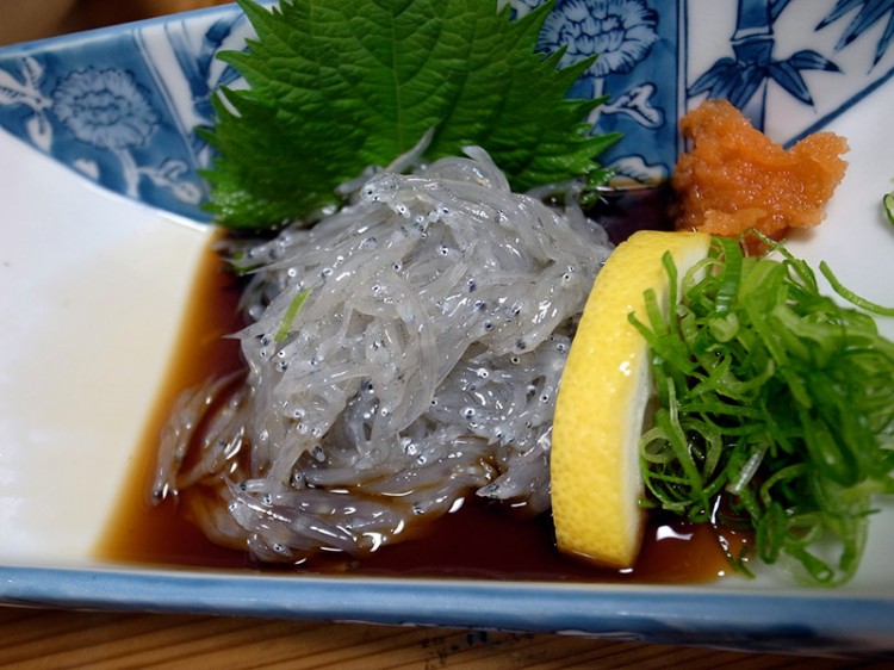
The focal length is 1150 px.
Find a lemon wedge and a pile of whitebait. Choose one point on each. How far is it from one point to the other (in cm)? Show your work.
Lemon wedge: pixel (610, 402), depth ≈ 14.5 cm
Pile of whitebait: pixel (389, 366), depth ≈ 16.3 cm
Gap across the image ≈ 2.9 cm
Depth gap = 16.3 − 14.5 = 1.8 cm
Straight-line distance = √(gap across the image² + depth gap²) = √(2.9² + 1.8²) = 3.4 cm
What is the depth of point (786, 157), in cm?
17.6
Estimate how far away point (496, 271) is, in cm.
16.8
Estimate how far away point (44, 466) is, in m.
0.177
